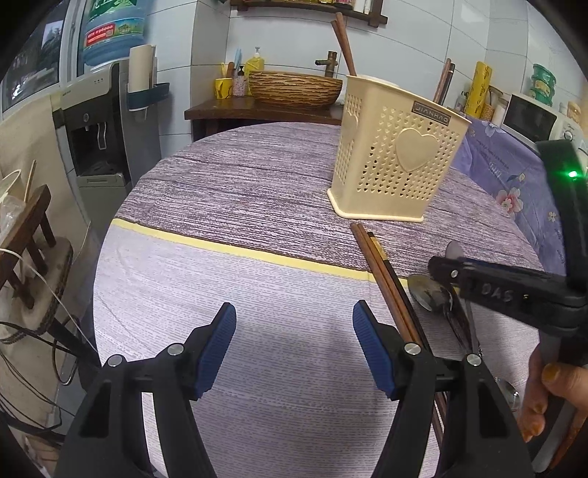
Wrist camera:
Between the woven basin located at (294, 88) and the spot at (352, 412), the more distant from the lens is the woven basin located at (294, 88).
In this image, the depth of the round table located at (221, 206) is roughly 0.243 m.
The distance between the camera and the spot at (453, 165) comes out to 0.682 m.
